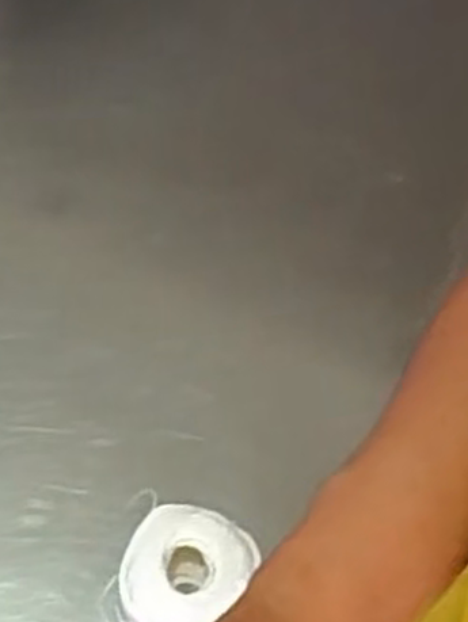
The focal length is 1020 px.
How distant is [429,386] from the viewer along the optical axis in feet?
1.480

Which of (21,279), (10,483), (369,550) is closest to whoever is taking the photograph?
(369,550)

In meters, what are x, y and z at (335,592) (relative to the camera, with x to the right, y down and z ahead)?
(0.038, 0.109, 0.422)

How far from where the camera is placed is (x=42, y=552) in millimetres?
628

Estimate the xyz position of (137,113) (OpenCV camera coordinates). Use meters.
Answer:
(-0.079, -0.164, 0.835)

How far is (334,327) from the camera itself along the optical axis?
0.738 m

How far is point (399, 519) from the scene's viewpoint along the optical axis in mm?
438

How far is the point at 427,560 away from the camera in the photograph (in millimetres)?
439

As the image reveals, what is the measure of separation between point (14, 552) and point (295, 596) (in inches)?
10.39

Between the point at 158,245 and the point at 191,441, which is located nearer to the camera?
the point at 191,441

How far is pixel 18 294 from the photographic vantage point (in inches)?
27.97

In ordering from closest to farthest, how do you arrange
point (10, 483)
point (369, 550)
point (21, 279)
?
1. point (369, 550)
2. point (10, 483)
3. point (21, 279)

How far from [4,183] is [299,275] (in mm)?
230

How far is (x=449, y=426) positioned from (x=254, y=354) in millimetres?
283

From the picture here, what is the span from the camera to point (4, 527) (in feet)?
2.070

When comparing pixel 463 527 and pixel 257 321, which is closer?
pixel 463 527

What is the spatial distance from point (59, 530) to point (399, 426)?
27.0 cm

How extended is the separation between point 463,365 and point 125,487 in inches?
10.88

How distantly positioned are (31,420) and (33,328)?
0.230 ft

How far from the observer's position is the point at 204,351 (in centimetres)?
71.3

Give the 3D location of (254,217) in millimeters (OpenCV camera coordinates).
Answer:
(15, -71, 777)

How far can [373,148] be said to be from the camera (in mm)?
813
